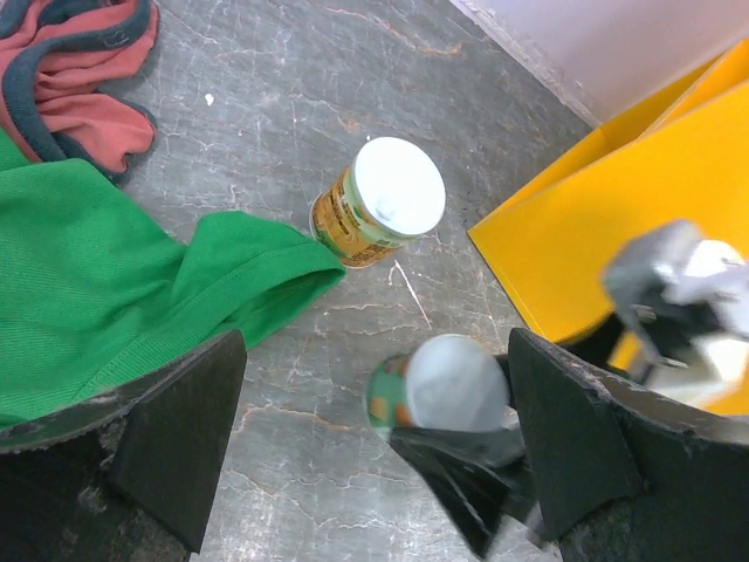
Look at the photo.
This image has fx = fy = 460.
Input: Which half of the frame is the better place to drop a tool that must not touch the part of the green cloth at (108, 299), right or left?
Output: right
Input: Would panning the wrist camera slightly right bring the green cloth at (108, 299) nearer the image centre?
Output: no
